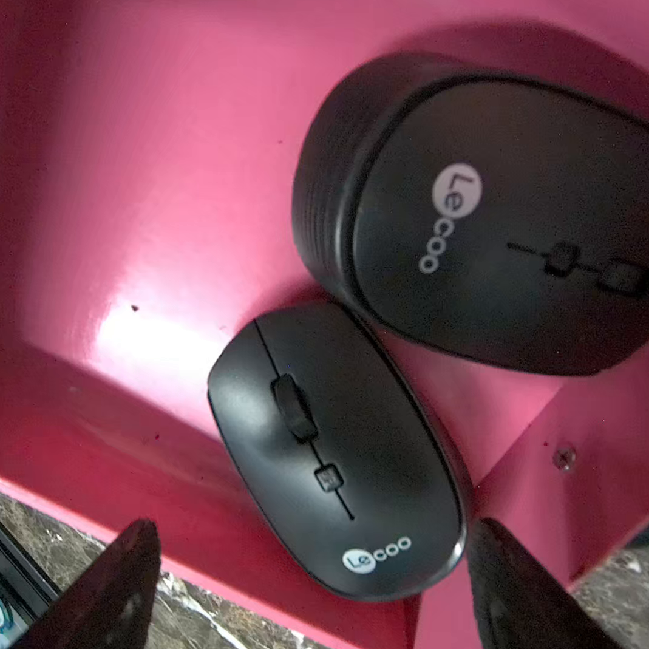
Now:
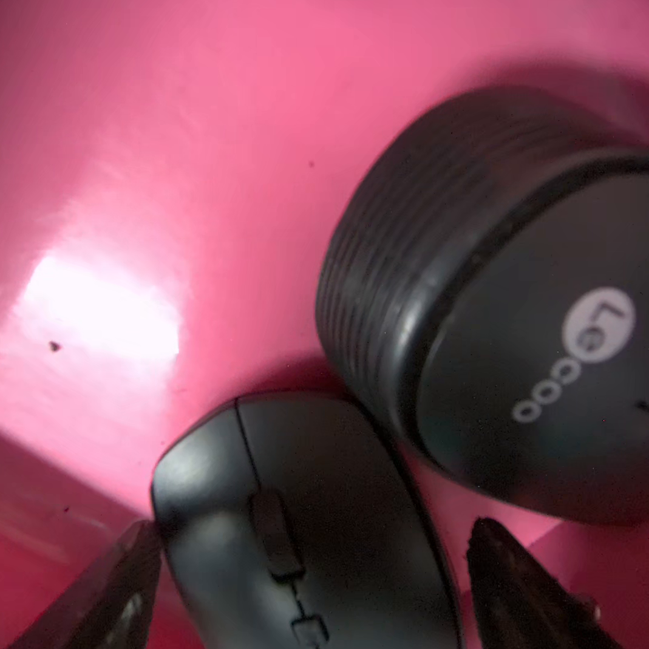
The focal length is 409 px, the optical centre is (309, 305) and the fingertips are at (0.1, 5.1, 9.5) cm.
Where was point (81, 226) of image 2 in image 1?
[141, 219]
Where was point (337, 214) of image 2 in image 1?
[294, 167]
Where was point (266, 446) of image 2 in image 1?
[279, 345]
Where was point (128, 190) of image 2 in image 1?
[166, 187]
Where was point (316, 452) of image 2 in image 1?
[316, 347]
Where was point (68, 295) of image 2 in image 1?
[139, 269]
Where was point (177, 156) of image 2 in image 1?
[192, 156]
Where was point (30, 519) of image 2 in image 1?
[137, 443]
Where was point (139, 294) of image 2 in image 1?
[183, 259]
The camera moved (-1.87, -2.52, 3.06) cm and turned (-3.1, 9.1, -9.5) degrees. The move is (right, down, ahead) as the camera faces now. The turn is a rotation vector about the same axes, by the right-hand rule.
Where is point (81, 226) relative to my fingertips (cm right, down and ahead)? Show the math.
Match in image 1: (141, 219)
Lens distortion: small
With the camera's turn undone = (141, 219) rotated by (3.1, -9.1, 9.5) degrees = (77, 153)
Parallax in y = 153 - 226 = -73 px
Pixels from centre = 153 - 305 = -152 px
Depth = (focal length * move down - pixels from centre * move ahead) / parallax = (409 * (-2.52) - (-152) * 3.06) / (-73) = (-1030.68 - (-465.12)) / (-73) = -565.56 / (-73) = 7.7 cm
Right of the camera = (x - centre x) * depth / focal length = (81 - 309) * 7.7 / 409 = -4.3 cm
Down from the camera = (y - centre y) * depth / focal length = (226 - 305) * 7.7 / 409 = -1.5 cm
Offset = (right, down, depth) - fingertips = (-4.3, -1.5, 7.7) - (0.1, 5.1, 9.5) = (-4.4, -6.6, -1.8) cm
Between the fingers? no
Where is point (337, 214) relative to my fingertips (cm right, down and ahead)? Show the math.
Match in image 1: (294, 167)
Lens distortion: small
With the camera's turn undone = (294, 167) rotated by (3.1, -9.1, 9.5) degrees = (253, 134)
Parallax in x = 253 - 337 = -84 px
Pixels from centre = 253 - 309 = -56 px
Depth = (focal length * move right - pixels from centre * move ahead) / parallax = (409 * (-1.87) - (-56) * 3.06) / (-84) = (-764.83 - (-171.36)) / (-84) = -593.47 / (-84) = 7.1 cm
Right of the camera = (x - centre x) * depth / focal length = (337 - 309) * 7.1 / 409 = 0.5 cm
Down from the camera = (y - centre y) * depth / focal length = (214 - 305) * 7.1 / 409 = -1.6 cm
Offset = (right, down, depth) - fingertips = (0.5, -1.6, 7.1) - (0.1, 5.1, 9.5) = (0.4, -6.7, -2.4) cm
Between the fingers? no
